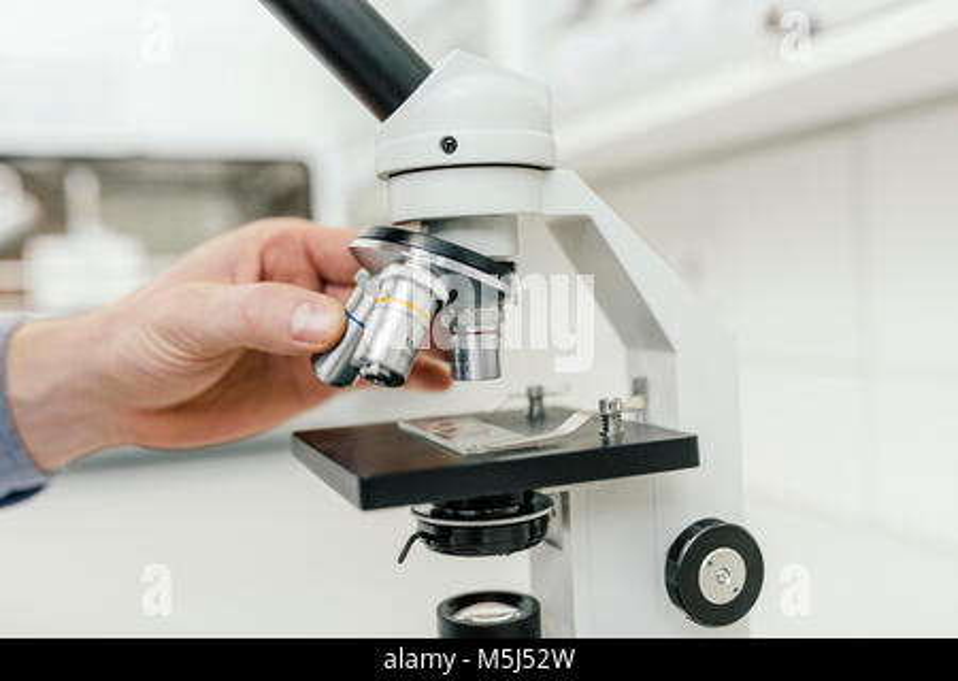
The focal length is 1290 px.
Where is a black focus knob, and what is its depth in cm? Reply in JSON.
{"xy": [714, 573], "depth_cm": 45.0}
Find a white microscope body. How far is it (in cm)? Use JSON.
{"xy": [646, 303], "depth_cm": 45.9}
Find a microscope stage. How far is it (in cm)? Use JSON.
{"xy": [482, 475], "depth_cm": 40.7}
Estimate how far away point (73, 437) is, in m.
0.64
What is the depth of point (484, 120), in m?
0.41
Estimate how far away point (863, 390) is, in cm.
68.3
